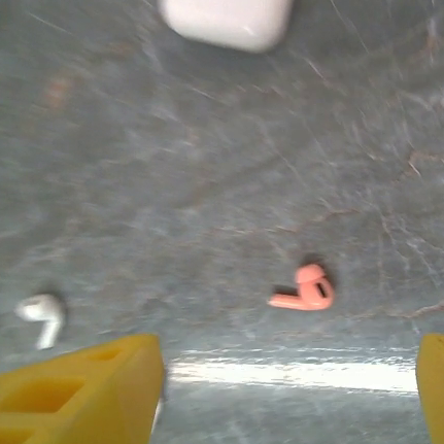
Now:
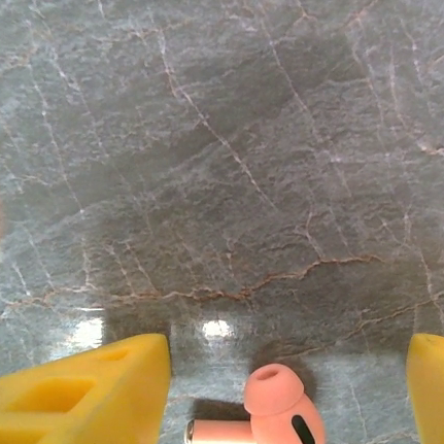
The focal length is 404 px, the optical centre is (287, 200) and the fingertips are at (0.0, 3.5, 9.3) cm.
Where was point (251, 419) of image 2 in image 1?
[298, 287]
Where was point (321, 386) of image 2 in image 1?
[336, 280]
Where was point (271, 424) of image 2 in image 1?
[307, 286]
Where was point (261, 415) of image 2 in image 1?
[301, 282]
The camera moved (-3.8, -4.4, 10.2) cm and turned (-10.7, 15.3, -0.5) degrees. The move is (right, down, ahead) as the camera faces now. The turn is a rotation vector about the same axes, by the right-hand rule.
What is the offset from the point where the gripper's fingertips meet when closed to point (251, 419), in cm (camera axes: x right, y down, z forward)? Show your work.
In image 1: (298, 287)
Lens distortion: small
Corrected for the turn = (298, 287) rotated by (10.7, -15.3, 0.5) degrees = (188, 211)
Shift in y = 211 - 419 = -208 px
Pixels from centre = 211 - 200 = 11 px
Depth = (focal length * move down - pixels from centre * move ahead) / shift = (404 * (-4.4) - 11 * 10.2) / (-208) = (-1777.6 - 112.2) / (-208) = -1889.8 / (-208) = 9.1 cm
Right of the camera = (x - centre x) * depth / focal length = (251 - 287) * 9.1 / 404 = -0.8 cm
Down from the camera = (y - centre y) * depth / focal length = (419 - 200) * 9.1 / 404 = 4.9 cm
Offset = (right, down, depth) - fingertips = (-0.8, 4.9, 9.1) - (0.0, 3.5, 9.3) = (-0.8, 1.4, -0.2) cm
Is that point where the fingertips would close? maybe
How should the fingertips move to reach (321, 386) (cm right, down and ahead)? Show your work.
In image 1: (336, 280)
Lens distortion: small
Corrected for the turn = (336, 280) rotated by (10.7, -15.3, 0.5) degrees = (227, 203)
Shift in y = 203 - 386 = -183 px
Pixels from centre = 203 - 200 = 3 px
Depth = (focal length * move down - pixels from centre * move ahead) / shift = (404 * (-4.4) - 3 * 10.2) / (-183) = (-1777.6 - 30.6) / (-183) = -1808.2 / (-183) = 9.9 cm
Right of the camera = (x - centre x) * depth / focal length = (321 - 287) * 9.9 / 404 = 0.8 cm
Down from the camera = (y - centre y) * depth / focal length = (386 - 200) * 9.9 / 404 = 4.6 cm
Offset = (right, down, depth) - fingertips = (0.8, 4.6, 9.9) - (0.0, 3.5, 9.3) = (0.8, 1.1, 0.6) cm
Is that point where the fingertips would close? maybe
